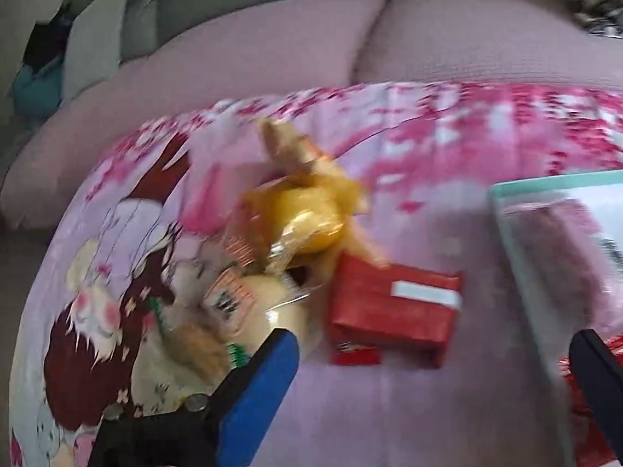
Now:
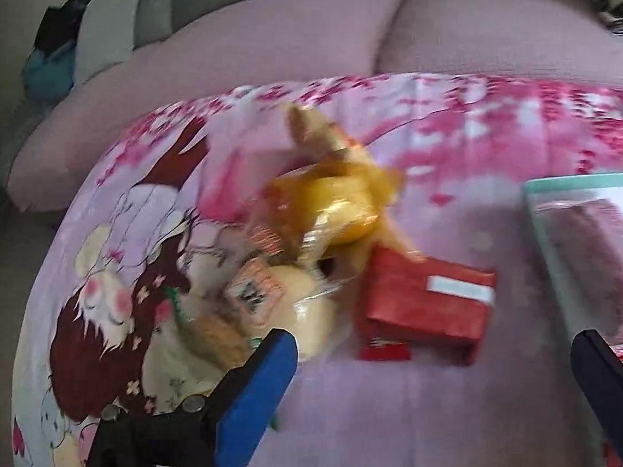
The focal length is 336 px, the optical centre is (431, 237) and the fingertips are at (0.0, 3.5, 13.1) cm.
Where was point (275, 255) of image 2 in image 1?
[248, 265]
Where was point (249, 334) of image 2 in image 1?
[226, 341]
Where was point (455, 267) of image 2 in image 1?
[421, 273]
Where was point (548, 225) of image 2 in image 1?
[515, 228]
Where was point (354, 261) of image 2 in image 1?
[323, 269]
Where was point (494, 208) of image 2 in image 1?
[464, 213]
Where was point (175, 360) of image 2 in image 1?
[160, 369]
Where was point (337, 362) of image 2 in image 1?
[310, 367]
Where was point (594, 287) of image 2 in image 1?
[561, 288]
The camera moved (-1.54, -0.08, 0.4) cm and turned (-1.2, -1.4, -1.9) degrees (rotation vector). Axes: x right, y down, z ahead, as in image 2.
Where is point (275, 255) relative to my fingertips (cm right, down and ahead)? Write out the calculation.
Match in image 1: (248, 265)
Lens distortion: too large to triangulate
Depth ≈ 16.6 cm
Right of the camera ≈ -8.4 cm
Down from the camera ≈ 1.0 cm
Offset = (right, down, depth) − fingertips = (-8.4, 1.0, 16.6) − (0.0, 3.5, 13.1) = (-8.4, -2.5, 3.5) cm
Between the fingers? no
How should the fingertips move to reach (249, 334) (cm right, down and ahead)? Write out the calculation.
Match in image 1: (226, 341)
Lens distortion: too large to triangulate
Depth ≈ 14.7 cm
Right of the camera ≈ -9.2 cm
Down from the camera ≈ 4.9 cm
Offset = (right, down, depth) − fingertips = (-9.2, 4.9, 14.7) − (0.0, 3.5, 13.1) = (-9.2, 1.4, 1.6) cm
Between the fingers? no
